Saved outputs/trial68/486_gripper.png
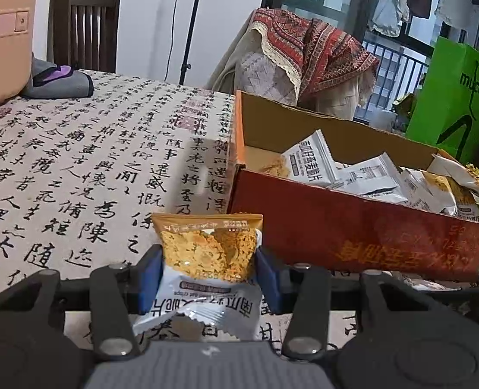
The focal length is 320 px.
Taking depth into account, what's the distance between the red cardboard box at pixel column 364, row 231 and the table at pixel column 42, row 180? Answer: 0.271 m
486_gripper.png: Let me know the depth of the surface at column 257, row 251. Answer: 0.147 m
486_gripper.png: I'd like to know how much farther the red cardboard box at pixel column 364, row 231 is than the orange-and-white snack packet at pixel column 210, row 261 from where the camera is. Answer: 0.080 m
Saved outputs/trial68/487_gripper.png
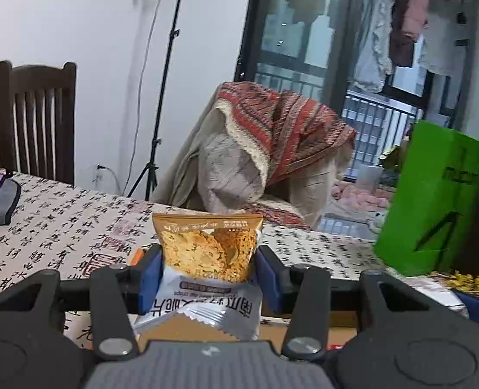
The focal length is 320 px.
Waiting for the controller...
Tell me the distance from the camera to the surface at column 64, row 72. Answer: 0.893 m
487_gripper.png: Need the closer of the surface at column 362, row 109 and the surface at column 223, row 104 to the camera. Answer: The surface at column 223, row 104
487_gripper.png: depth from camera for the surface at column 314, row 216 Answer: 1.275 m
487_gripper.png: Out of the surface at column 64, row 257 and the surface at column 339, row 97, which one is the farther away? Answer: The surface at column 339, row 97
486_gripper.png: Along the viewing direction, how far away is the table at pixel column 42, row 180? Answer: 0.249 m
